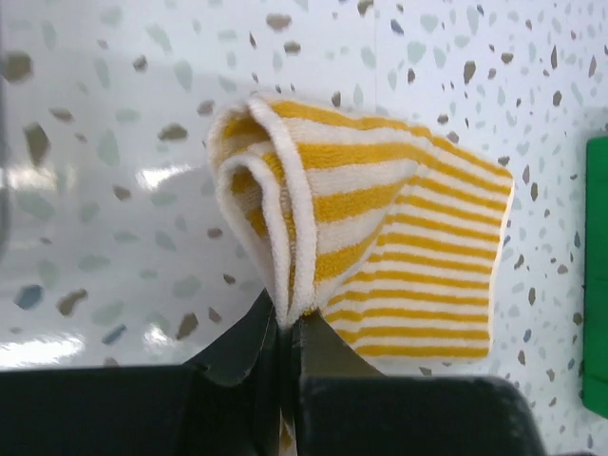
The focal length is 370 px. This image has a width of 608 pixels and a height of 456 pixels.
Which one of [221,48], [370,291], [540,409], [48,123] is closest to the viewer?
[48,123]

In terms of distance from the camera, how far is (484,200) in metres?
0.365

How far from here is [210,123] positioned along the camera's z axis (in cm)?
26.0

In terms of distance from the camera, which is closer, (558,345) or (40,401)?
(40,401)

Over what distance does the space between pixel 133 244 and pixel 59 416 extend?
23.4 centimetres

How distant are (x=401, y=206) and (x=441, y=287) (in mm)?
91

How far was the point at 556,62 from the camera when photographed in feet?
1.362

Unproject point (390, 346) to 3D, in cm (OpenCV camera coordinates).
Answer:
(7.1, 10.2, 32.6)

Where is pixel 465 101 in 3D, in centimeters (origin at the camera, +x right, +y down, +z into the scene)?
(15.2, -12.7, 36.0)

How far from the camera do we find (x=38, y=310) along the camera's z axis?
22.3 cm

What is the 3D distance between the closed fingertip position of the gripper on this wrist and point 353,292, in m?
0.164

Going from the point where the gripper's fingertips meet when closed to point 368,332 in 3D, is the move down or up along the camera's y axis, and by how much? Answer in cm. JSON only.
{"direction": "down", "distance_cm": 6.1}

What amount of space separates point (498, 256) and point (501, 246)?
0.034 ft

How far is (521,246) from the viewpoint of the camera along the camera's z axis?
0.407m

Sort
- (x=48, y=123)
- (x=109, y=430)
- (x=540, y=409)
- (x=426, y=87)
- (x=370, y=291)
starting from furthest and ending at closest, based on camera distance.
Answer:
(x=540, y=409), (x=426, y=87), (x=370, y=291), (x=48, y=123), (x=109, y=430)

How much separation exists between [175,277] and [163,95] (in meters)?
0.124

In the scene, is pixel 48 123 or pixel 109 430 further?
pixel 48 123

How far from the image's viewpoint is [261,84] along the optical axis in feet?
0.900

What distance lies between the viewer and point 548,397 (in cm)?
44.4

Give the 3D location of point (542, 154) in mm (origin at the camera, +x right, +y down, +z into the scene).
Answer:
(263, -87, 415)

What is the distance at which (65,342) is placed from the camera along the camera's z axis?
23.0 centimetres

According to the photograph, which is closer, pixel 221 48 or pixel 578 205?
pixel 221 48

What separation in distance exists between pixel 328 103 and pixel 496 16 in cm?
22.2

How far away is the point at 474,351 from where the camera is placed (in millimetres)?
372

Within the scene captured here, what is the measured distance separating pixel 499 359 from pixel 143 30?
17.61 inches

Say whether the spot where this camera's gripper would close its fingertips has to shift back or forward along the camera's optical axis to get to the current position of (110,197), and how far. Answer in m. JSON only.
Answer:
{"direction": "forward", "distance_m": 0.088}

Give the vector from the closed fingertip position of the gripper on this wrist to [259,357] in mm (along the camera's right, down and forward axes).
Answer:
(-3, 3, -69)
